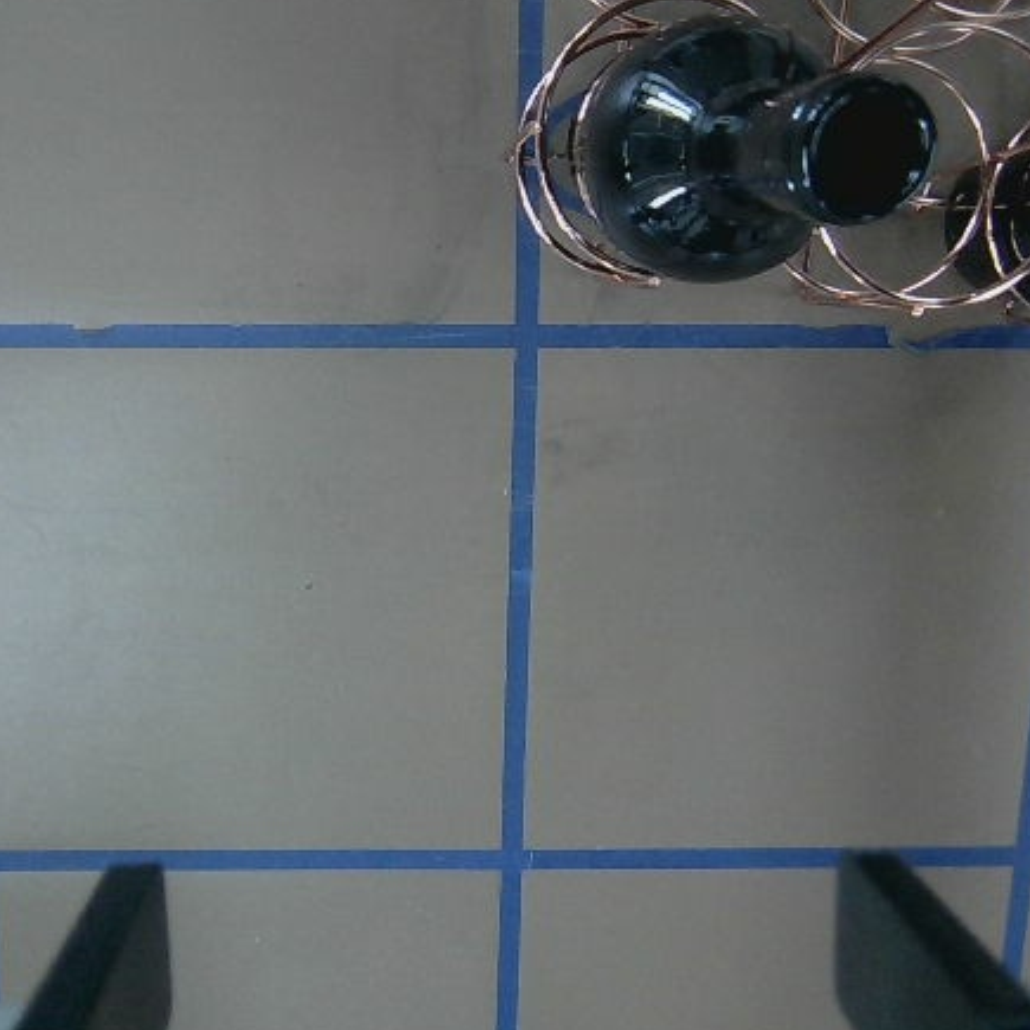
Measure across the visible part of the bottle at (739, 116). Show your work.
Actual span ≈ 6.7 cm
Edge pixels: (695, 19), (800, 249)
Apparent span = √((800 − 695)² + (249 − 19)²) = 253 px
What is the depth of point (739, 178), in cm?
24.4
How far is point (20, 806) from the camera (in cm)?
49.5
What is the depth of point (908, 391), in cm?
46.6
